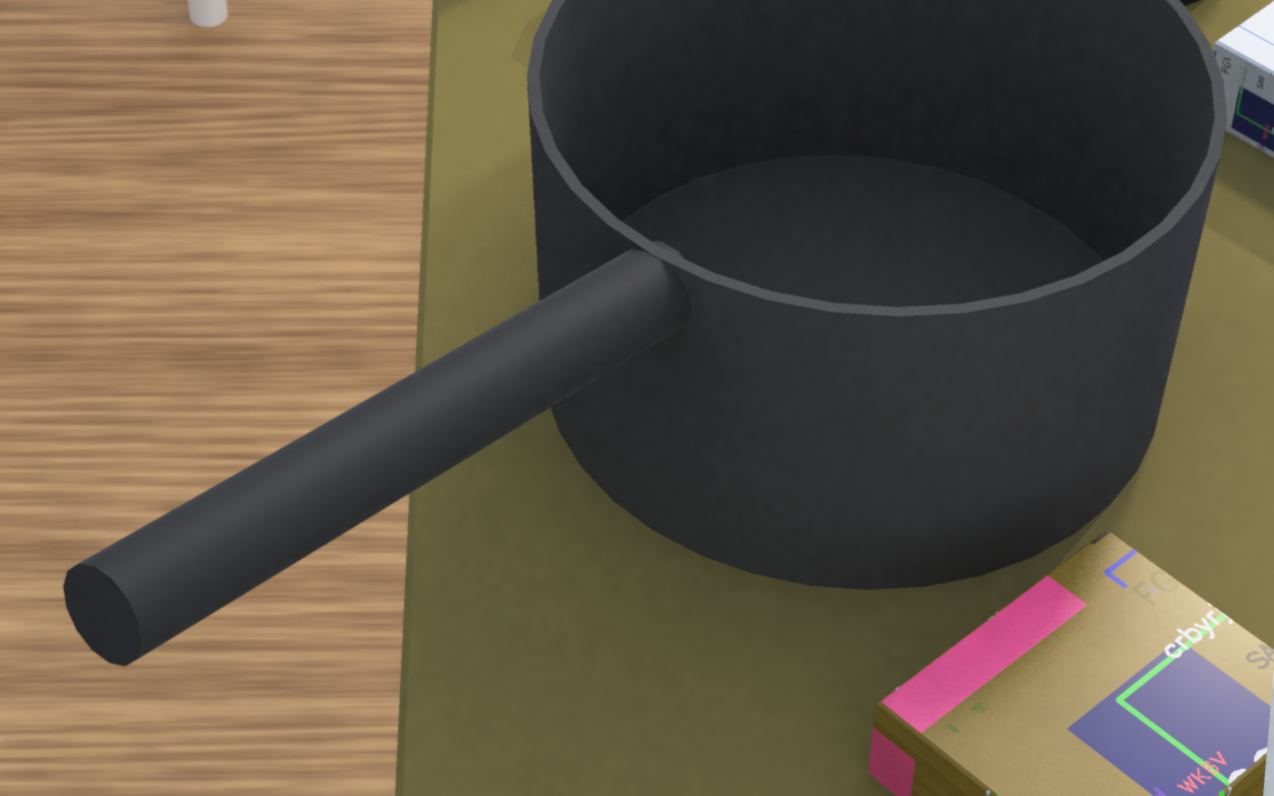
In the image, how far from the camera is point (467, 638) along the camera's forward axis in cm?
69.5

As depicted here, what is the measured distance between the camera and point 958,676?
0.654 meters

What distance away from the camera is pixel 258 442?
1.843m

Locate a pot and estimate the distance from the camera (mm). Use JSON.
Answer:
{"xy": [762, 381], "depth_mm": 661}

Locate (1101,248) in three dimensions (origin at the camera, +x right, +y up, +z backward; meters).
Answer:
(0.128, 0.041, -0.788)

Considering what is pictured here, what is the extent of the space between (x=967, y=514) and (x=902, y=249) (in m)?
0.121

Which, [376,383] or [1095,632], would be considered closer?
[1095,632]

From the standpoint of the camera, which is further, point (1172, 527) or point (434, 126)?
point (434, 126)

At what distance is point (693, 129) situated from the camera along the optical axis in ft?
2.620

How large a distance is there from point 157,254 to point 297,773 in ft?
1.527

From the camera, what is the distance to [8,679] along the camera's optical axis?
1.702 m

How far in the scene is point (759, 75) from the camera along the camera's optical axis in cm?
79.6

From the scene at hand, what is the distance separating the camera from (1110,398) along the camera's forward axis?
2.264 ft

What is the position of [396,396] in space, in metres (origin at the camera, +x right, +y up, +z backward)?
(-0.050, 0.000, -0.598)

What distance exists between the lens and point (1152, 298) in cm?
67.5

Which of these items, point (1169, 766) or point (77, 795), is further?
point (77, 795)

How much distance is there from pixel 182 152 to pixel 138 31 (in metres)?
0.149

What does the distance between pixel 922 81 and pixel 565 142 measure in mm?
112
